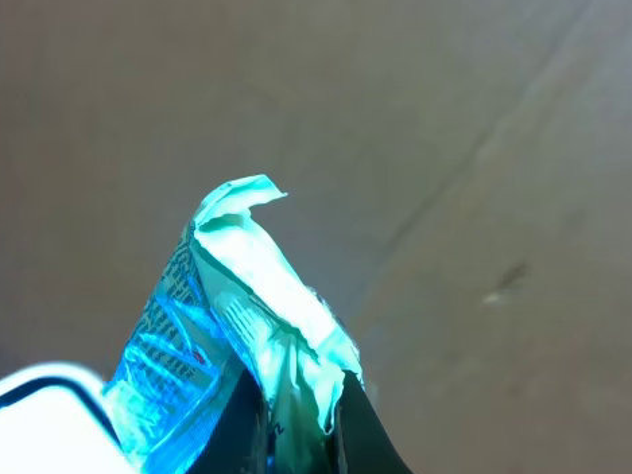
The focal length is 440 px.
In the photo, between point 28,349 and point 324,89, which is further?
point 28,349

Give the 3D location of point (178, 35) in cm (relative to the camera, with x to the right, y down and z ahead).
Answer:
(-6.6, -9.7, 20.7)

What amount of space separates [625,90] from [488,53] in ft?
0.16

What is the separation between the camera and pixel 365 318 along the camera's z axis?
193 mm

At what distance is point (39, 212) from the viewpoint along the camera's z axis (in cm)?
24.4

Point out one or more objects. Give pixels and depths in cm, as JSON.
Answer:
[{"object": "shiny blue-green packet", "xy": [240, 310], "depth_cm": 9.1}]

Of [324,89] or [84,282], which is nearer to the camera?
[324,89]

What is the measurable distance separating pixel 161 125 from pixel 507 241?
168mm

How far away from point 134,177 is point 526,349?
0.20m

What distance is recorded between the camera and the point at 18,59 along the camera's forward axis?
0.783ft

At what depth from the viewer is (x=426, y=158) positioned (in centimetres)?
17.9

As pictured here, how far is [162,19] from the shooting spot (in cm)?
20.9

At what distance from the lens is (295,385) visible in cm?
8.3

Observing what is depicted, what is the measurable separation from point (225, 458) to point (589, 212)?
16.1 centimetres

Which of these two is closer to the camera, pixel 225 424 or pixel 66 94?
pixel 225 424

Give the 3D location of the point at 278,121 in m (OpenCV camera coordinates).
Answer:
(-0.017, -0.052, 0.196)

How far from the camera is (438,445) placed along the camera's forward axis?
0.19 metres

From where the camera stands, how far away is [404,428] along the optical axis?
7.58 inches
